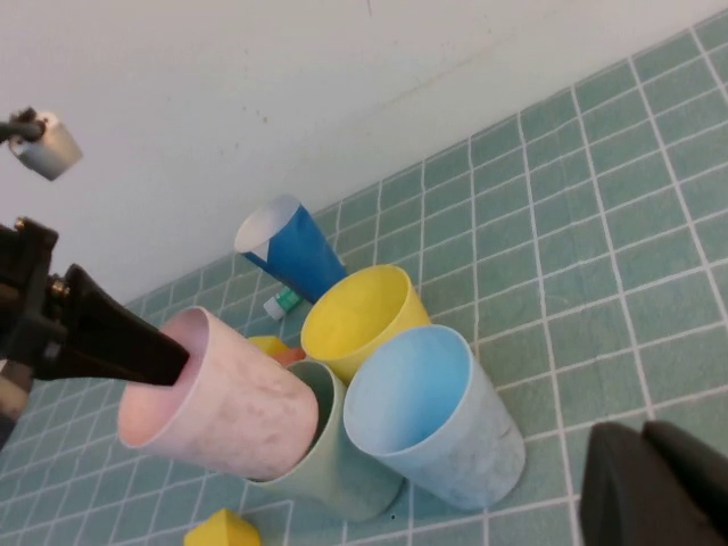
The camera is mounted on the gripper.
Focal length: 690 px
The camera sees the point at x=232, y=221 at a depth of 30 inches.
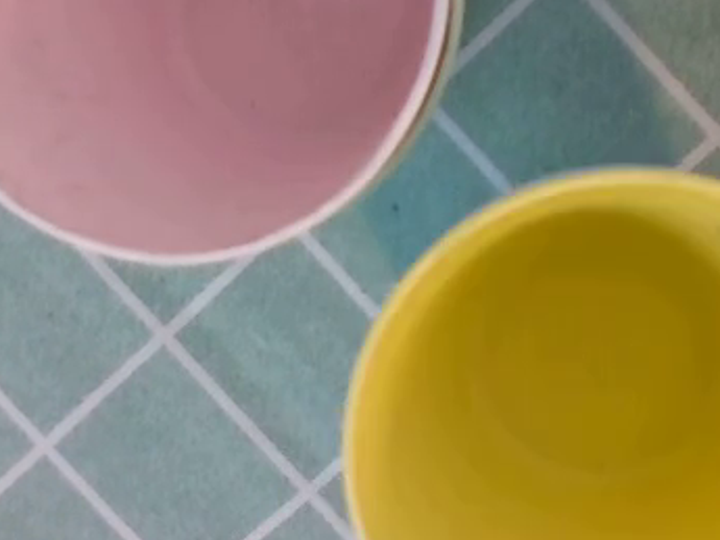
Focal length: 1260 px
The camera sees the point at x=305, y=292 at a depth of 11 inches.
